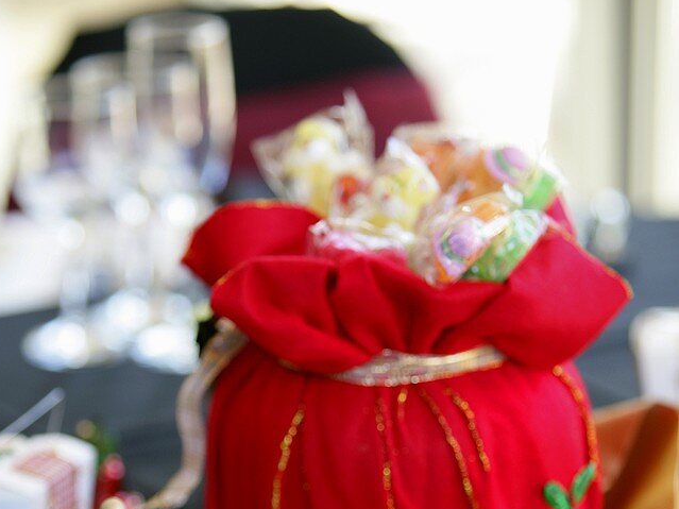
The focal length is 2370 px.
Question: For this photo, is the red fabric sack or the wine glass at (189, 138) closer to the camera?
Options: the red fabric sack | the wine glass
Answer: the red fabric sack

Question: Let me know the depth of point (252, 386).
Options: 183.9 cm | 33.4 cm | 104.1 cm | 58.9 cm
Answer: 104.1 cm

Question: For this image, is point (230, 362) less than 79 cm away from the camera?
Options: No | Yes
Answer: No

Question: Need depth of point (281, 463) from the camera.
Options: 101.8 cm | 221.6 cm
Answer: 101.8 cm

Question: How far from the camera would you say point (524, 202) is?
Options: 63.6 cm | 102.8 cm | 39.3 cm
Answer: 102.8 cm

